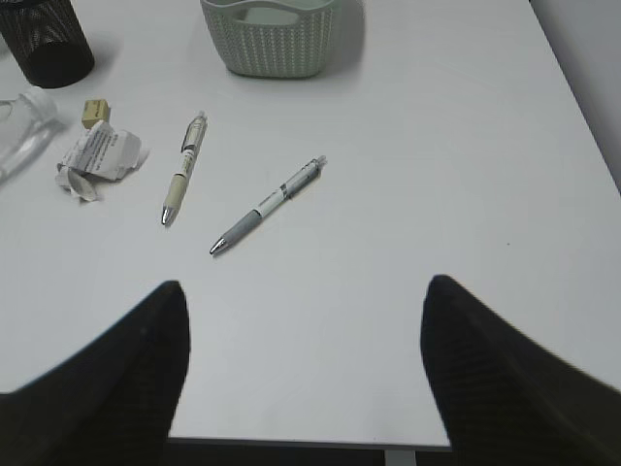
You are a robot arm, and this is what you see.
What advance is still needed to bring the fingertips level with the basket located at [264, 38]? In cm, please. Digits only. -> 41.6
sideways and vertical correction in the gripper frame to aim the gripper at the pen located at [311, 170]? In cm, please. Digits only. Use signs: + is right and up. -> 1.0, -7.1
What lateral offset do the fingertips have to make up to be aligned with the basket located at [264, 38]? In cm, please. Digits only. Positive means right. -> -3.6
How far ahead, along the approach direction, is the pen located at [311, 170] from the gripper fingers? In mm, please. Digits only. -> 317
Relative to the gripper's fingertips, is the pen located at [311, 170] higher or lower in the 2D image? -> higher
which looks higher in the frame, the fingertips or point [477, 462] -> the fingertips
